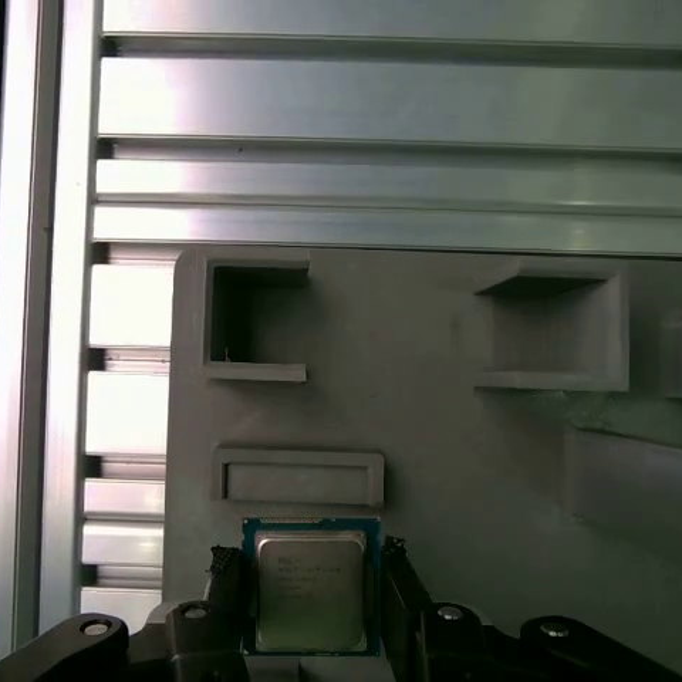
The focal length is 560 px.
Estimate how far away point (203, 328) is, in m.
0.163
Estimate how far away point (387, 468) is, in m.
0.200
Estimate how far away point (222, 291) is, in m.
0.182
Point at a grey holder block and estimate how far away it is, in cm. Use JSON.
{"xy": [301, 476], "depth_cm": 19.1}
